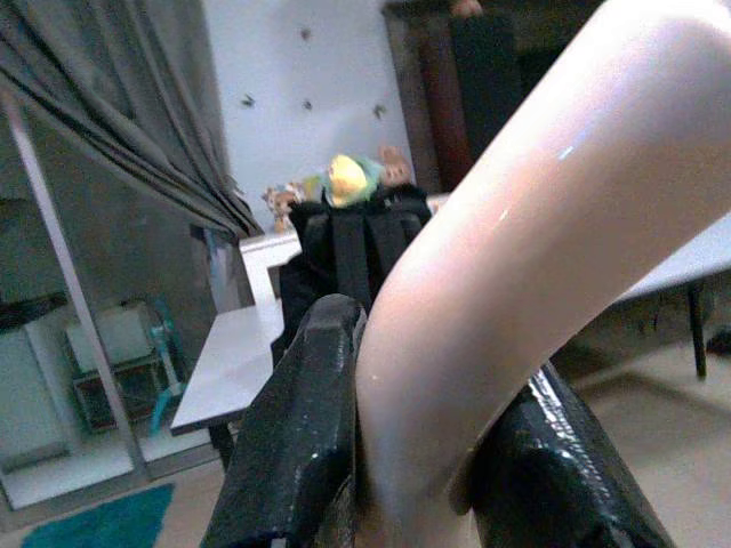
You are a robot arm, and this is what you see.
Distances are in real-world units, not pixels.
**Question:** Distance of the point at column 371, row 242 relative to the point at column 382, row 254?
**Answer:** 23 millimeters.

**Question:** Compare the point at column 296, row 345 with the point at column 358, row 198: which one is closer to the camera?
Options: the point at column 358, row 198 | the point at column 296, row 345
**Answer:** the point at column 296, row 345

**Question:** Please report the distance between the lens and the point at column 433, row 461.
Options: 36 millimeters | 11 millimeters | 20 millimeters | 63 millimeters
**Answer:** 63 millimeters

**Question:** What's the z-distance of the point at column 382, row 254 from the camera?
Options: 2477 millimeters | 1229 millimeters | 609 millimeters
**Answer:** 609 millimeters

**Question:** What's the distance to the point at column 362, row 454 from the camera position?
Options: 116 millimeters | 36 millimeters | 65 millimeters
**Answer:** 65 millimeters

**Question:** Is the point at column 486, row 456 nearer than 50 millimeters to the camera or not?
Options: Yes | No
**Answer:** No

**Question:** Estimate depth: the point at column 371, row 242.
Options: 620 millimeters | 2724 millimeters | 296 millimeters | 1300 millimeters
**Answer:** 620 millimeters

